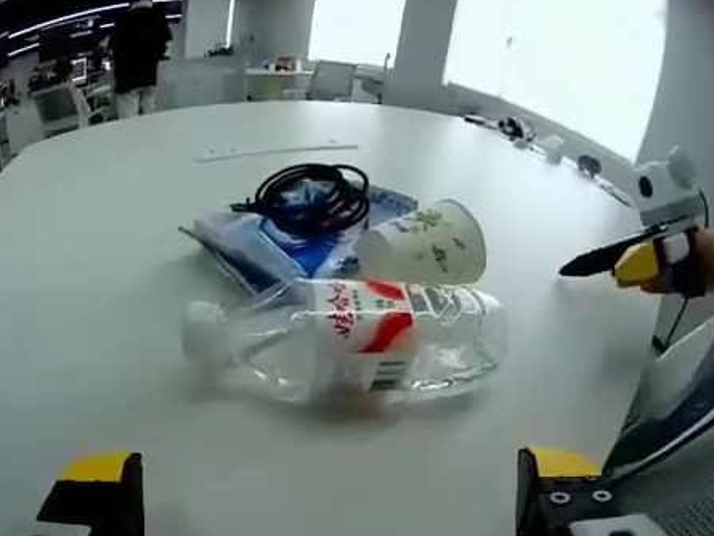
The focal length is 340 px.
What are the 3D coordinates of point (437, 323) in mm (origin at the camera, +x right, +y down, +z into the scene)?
(41, 27, 167)

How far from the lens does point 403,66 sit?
2.847 m

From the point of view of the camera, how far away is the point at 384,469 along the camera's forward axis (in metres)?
0.145

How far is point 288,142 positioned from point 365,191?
13.54 inches

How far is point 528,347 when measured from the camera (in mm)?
238

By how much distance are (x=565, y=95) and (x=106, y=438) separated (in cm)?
276.6

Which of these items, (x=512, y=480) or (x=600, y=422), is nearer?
(x=512, y=480)

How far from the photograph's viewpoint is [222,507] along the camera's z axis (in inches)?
4.44

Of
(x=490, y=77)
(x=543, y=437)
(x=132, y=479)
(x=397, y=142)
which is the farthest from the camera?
(x=490, y=77)

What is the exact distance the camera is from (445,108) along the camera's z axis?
8.818ft

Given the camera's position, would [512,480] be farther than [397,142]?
No

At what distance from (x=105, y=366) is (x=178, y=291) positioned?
81 mm

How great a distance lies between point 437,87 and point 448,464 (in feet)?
10.287

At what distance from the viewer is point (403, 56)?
2.808 metres

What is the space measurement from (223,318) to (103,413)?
0.091m

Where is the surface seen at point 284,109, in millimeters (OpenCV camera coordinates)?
(-198, -462, 888)

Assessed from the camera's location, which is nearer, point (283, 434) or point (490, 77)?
point (283, 434)

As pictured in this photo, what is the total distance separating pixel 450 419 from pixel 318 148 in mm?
509

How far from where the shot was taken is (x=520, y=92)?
214.7cm

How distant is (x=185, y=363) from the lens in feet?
0.571

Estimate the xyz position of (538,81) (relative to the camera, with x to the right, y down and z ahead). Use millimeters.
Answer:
(1376, -1437, 1995)

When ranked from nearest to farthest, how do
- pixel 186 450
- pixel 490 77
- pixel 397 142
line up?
pixel 186 450 → pixel 397 142 → pixel 490 77

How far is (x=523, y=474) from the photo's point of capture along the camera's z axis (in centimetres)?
8.7
